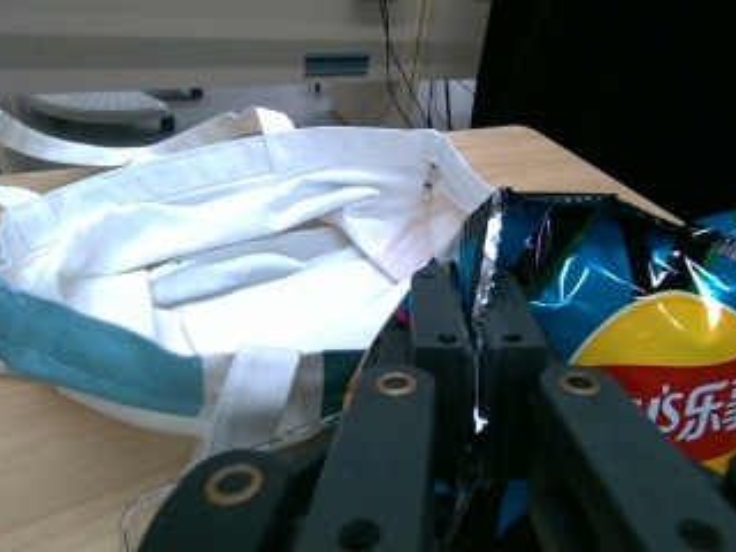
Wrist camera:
What distance is the spot at pixel [428, 362] from the camera at? (in centimetres)
8.0
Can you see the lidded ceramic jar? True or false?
false
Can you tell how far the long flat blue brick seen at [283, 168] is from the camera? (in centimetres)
no long flat blue brick in this image
